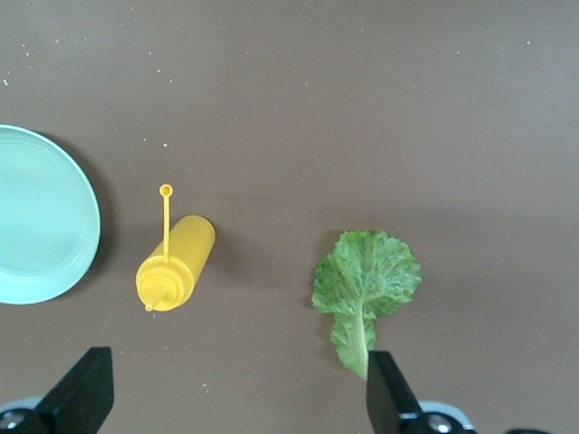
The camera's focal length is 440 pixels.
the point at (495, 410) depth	56.0 cm
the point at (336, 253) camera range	47.8 cm
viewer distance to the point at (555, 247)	50.7 cm
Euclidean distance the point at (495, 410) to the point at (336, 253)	30.1 cm
